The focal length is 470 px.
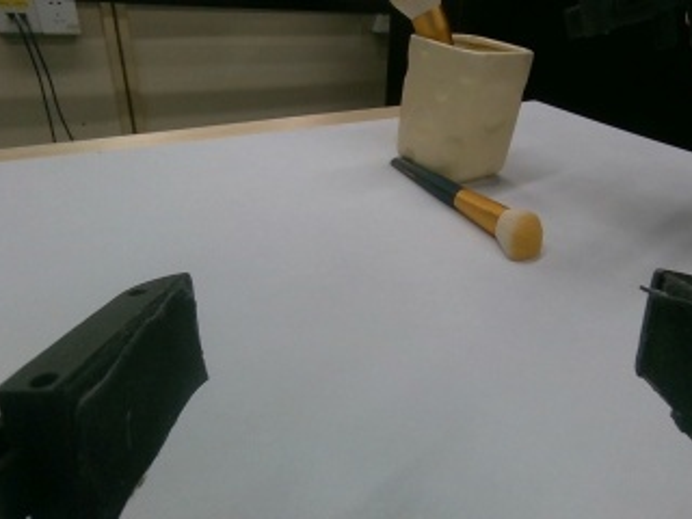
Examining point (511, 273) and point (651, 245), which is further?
point (651, 245)

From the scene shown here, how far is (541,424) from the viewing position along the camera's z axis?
0.639 ft

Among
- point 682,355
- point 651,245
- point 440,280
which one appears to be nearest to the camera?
point 682,355

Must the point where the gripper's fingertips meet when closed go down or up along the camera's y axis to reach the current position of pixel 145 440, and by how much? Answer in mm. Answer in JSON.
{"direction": "down", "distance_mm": 22}

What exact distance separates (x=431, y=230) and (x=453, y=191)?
1.85 inches

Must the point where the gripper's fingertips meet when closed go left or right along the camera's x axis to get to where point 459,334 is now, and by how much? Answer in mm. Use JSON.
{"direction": "right", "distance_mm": 43}

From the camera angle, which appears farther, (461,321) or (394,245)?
(394,245)

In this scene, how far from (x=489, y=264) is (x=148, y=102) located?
4.612 ft

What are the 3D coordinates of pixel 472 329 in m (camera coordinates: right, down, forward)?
(0.067, 0.037, 0.244)

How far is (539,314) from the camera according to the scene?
25.8 centimetres

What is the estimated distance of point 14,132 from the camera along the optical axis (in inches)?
49.70

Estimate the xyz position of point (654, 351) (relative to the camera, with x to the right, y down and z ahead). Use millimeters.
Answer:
(59, 18, 86)

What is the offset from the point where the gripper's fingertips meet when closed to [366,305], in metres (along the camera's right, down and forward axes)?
(-0.005, 0.018, 0.142)

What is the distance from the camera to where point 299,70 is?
63.97 inches

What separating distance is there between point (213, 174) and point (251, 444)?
256 millimetres

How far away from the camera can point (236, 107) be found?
158.3 cm

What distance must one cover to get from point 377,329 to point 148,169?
247mm

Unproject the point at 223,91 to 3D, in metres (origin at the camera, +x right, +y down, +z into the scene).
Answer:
(-0.391, -0.541, 1.536)

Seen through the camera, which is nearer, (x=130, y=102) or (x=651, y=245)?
(x=651, y=245)

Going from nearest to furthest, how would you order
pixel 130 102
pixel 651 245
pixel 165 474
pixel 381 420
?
1. pixel 165 474
2. pixel 381 420
3. pixel 651 245
4. pixel 130 102

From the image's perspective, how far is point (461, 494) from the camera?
0.167 m

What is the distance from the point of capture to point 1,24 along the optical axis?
113.5 cm

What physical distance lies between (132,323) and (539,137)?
0.554 meters

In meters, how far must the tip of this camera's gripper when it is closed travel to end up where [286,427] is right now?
0.102

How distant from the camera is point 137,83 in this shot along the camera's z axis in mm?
1389

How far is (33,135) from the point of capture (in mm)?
1291

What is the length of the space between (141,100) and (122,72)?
93mm
